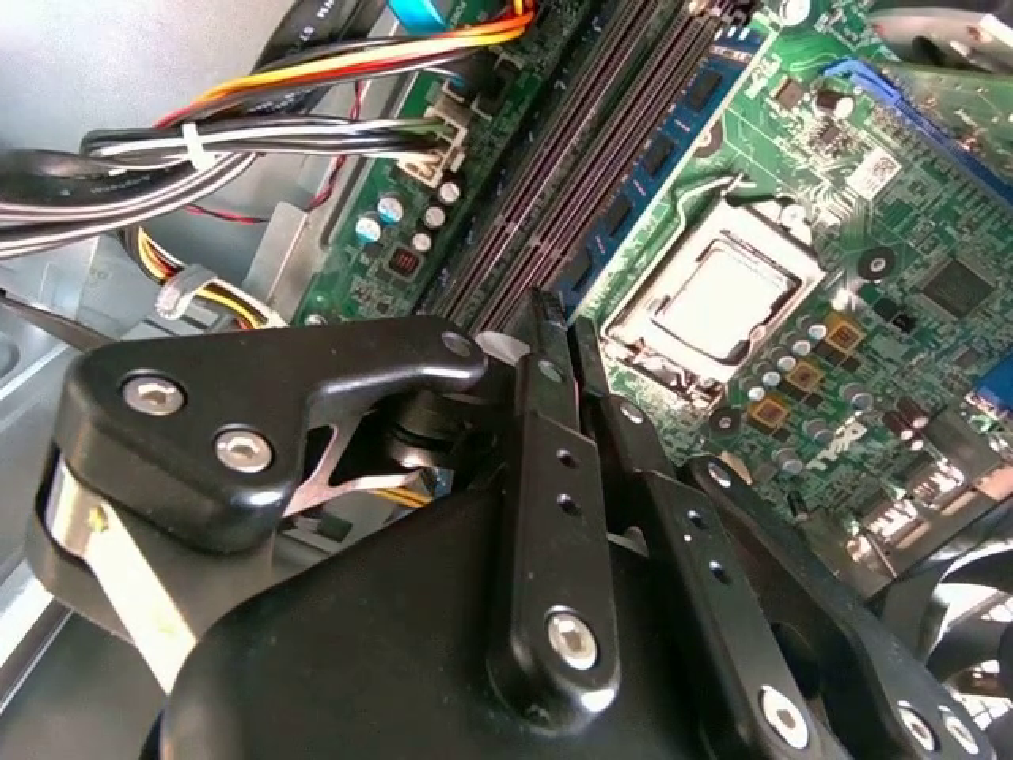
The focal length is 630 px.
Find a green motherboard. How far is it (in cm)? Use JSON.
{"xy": [902, 323], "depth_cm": 20.5}
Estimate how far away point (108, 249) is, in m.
0.17
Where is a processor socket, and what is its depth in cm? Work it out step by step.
Location: (730, 281)
Opposite edges: (642, 371), (780, 223)
Size in the image = √((780 - 642)² + (371 - 223)²) = 202 px
True size ≈ 6.5 cm
Depth = focal length · true size / size in the image = 630 · 6.5 / 202 = 20.3 cm
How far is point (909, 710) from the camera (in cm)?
8.0
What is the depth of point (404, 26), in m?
0.14
